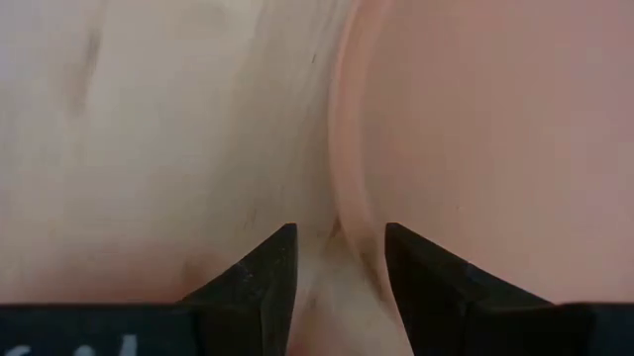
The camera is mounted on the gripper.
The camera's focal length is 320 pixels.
1. How far would I have to move to get from the spot at [520, 214] to the spot at [430, 341] in a straight line in centimeters?
approx. 6.6 cm
2. Which one is less deep in the scene, the spot at [430, 341] or the spot at [222, 340]?
the spot at [222, 340]
3. Is the spot at [331, 26] at less than 20 cm from the camera? (yes/no)
yes
4. How far does the spot at [416, 215] lie from the point of view of this shot in centimeters?
approx. 11.2 cm
